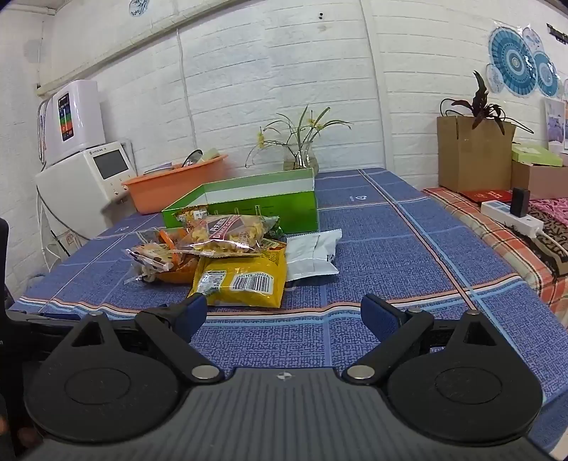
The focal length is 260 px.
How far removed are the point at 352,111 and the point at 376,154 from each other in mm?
171

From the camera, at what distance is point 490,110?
22.97 inches

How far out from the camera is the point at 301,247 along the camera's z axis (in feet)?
1.063

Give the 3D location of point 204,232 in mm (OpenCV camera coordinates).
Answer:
(-95, 3, 303)

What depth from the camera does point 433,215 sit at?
0.417 metres

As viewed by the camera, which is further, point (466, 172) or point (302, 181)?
point (466, 172)

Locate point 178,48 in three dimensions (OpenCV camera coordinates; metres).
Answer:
(-0.392, -0.664, 0.743)

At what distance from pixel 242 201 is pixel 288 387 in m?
0.384

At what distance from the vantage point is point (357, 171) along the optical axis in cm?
82.9

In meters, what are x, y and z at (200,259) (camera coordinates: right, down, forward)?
(-0.109, 0.038, 0.326)

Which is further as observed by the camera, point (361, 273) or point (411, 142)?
point (411, 142)

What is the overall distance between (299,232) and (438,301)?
0.832 feet

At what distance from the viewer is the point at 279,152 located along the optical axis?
87.7 centimetres

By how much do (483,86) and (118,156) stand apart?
130.0cm

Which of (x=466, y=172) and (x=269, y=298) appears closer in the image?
(x=269, y=298)

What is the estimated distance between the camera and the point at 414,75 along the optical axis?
71.5cm

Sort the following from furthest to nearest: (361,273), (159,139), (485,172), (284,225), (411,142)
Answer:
(159,139) > (411,142) > (485,172) > (284,225) > (361,273)

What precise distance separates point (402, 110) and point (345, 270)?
722mm

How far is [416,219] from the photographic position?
0.415 meters

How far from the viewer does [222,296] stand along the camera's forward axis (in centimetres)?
26.7

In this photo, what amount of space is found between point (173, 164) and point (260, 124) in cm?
36.4

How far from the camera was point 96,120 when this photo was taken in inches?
29.57

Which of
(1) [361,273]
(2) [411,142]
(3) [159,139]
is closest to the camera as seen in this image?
(1) [361,273]
